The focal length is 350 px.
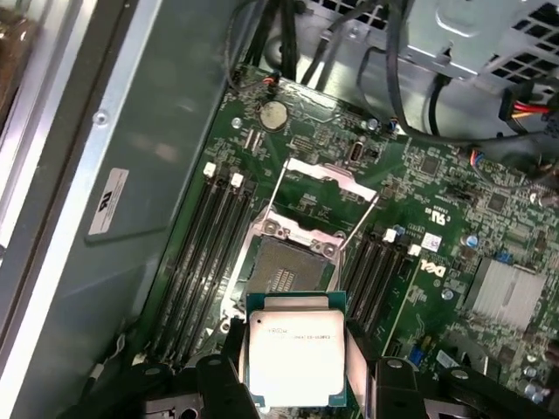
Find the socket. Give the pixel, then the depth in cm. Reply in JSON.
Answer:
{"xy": [285, 267], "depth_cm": 25.9}

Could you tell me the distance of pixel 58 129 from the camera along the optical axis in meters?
0.108

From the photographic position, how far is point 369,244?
0.847ft

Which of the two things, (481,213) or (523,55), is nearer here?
(523,55)

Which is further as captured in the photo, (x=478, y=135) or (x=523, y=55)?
(x=478, y=135)

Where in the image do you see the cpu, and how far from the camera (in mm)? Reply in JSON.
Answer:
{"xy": [295, 357], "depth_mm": 149}

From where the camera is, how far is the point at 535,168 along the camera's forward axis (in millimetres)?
259

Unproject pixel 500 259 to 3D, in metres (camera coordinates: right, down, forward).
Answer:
(0.167, 0.033, 0.258)

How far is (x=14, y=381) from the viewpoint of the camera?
0.368 ft

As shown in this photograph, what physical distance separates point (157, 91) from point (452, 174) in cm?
21.6

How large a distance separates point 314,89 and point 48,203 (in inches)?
8.50

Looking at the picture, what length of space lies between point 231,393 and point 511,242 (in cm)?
25.9

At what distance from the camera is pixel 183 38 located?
159 millimetres

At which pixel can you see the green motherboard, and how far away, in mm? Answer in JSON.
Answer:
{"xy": [455, 228], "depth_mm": 262}

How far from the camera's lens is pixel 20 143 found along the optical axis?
11.03 inches

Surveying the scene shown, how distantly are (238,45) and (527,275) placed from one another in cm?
26.9

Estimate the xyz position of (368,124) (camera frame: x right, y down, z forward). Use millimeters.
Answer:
(68, -69, 259)

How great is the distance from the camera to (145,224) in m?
0.205

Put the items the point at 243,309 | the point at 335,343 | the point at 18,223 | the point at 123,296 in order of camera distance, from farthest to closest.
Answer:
1. the point at 243,309
2. the point at 123,296
3. the point at 335,343
4. the point at 18,223

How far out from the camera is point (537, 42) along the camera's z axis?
0.214 meters
